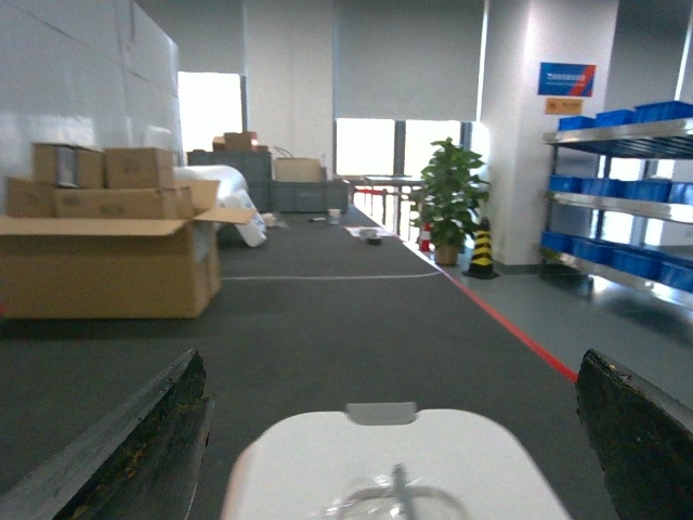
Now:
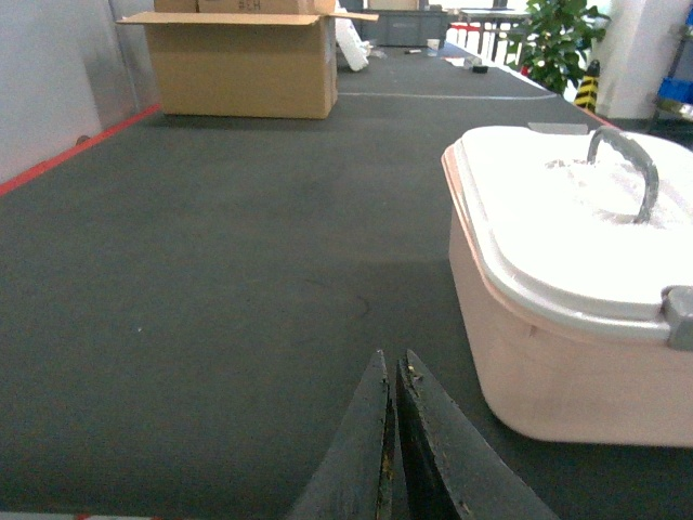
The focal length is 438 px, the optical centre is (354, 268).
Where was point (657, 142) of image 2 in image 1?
[486, 433]
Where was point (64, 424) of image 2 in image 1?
out of view
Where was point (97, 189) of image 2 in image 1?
out of view
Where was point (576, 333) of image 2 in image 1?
out of view
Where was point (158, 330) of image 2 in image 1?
out of view
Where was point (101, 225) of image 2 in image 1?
out of view
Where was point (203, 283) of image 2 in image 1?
out of view
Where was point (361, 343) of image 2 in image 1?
out of view
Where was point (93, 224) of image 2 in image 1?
out of view
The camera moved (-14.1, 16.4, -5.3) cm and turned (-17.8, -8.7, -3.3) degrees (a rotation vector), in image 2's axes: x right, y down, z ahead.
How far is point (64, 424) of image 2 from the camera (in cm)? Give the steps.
Match in image 1: out of view, so can't triangulate
Estimated depth ≈ 35.6 cm
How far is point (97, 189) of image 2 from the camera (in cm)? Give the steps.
Match in image 1: out of view, so can't triangulate
Estimated depth ≈ 76.3 cm
